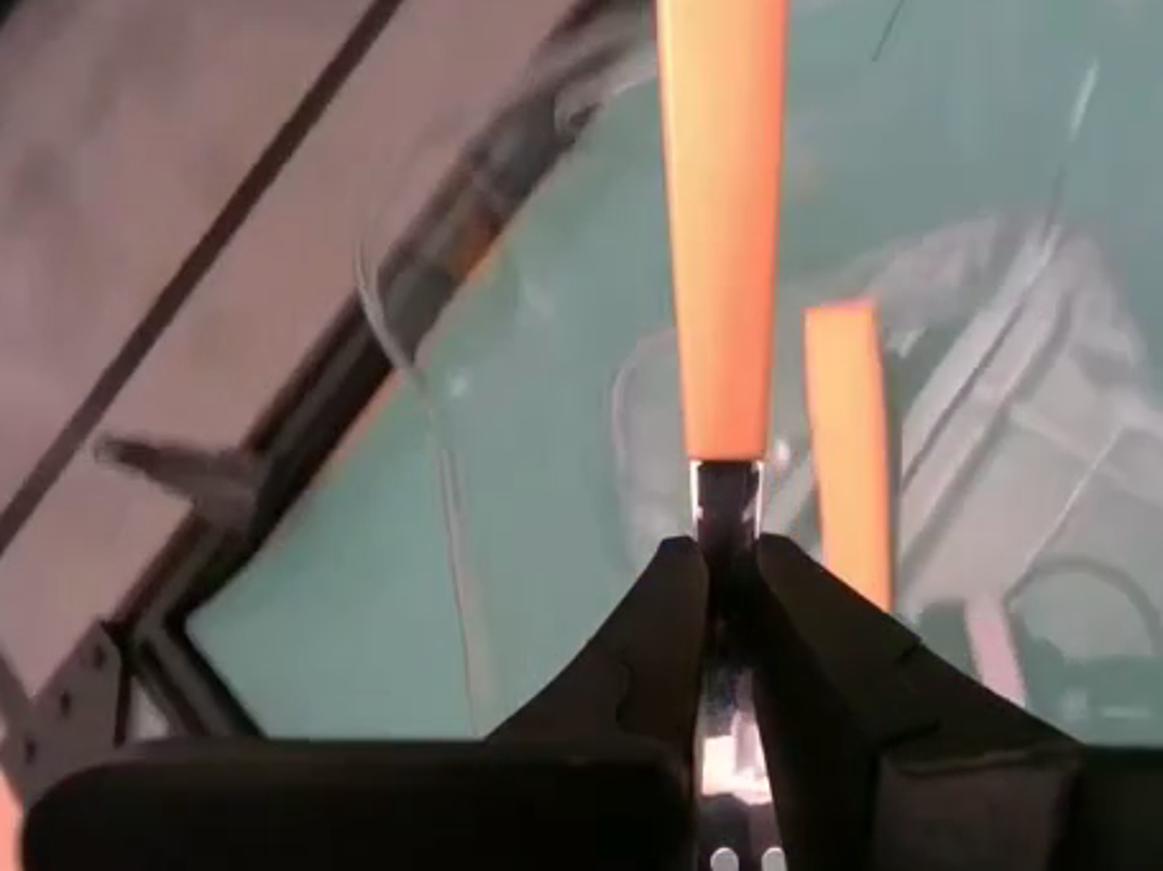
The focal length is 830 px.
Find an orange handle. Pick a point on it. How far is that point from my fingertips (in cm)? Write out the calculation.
Where the fingertips would meet: pixel (720, 572), depth ≈ 11.0 cm
Orange handle: pixel (844, 343), depth ≈ 22.1 cm
Ahead = object depth − fingertip depth = 22.1 − 11.0 = 11.1 cm
Right of the fingertips ≈ 4.3 cm
Down from the fingertips ≈ -4.1 cm
Distance = √(ahead² + right² + down²) = √(11.1² + 4.3² + (-4.1)²) = 12.6 cm
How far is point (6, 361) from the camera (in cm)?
174.3
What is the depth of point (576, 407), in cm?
26.4
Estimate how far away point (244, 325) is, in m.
1.532
